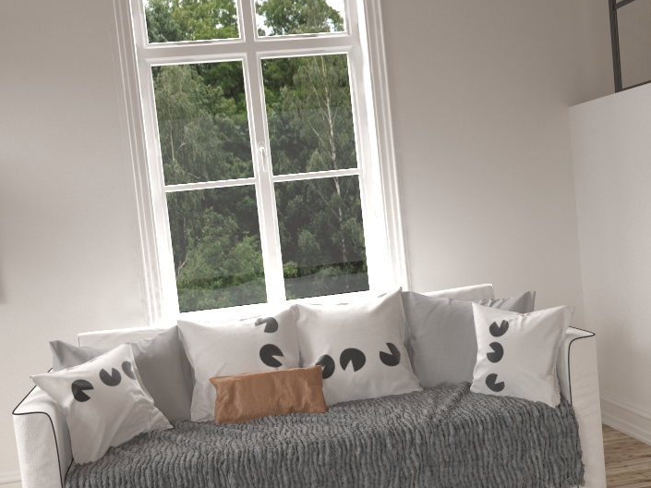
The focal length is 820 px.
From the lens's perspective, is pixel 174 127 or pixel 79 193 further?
pixel 174 127

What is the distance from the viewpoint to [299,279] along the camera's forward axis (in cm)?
400

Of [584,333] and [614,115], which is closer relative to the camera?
[584,333]

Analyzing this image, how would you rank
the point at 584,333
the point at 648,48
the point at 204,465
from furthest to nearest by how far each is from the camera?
the point at 648,48, the point at 584,333, the point at 204,465

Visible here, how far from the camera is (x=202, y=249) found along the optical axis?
3.92m

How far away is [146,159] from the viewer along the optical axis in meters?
3.69

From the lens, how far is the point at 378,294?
13.2 ft

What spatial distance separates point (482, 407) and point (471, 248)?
125 centimetres

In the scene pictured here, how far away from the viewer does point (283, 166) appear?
397 centimetres

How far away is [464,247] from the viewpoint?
392 cm

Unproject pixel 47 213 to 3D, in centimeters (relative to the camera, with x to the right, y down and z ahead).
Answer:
(-121, -13, 359)

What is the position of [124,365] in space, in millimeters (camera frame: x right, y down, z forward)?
(-699, 422, 2846)

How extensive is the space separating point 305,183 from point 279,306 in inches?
24.0

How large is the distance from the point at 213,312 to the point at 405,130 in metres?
1.25

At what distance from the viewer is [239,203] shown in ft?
12.9

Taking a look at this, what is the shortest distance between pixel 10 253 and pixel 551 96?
2.61 metres

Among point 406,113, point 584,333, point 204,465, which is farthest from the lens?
point 406,113

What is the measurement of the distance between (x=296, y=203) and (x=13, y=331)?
4.63 ft

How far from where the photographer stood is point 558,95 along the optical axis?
13.1ft

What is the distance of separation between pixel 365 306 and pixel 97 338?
104 centimetres

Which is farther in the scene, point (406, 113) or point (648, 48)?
point (406, 113)

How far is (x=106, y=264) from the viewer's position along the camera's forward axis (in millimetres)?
3642

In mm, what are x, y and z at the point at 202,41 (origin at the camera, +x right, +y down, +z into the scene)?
(-575, -948, 3875)
